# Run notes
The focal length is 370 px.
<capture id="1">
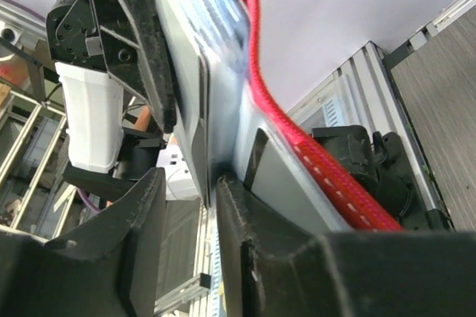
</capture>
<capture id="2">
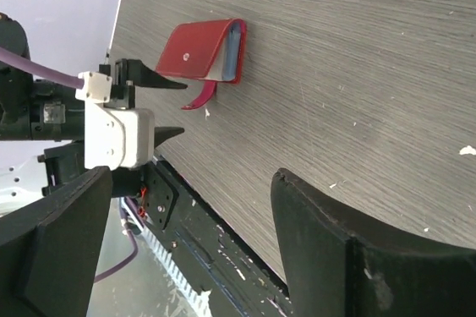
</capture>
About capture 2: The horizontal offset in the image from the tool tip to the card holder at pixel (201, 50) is 0.010 m right.
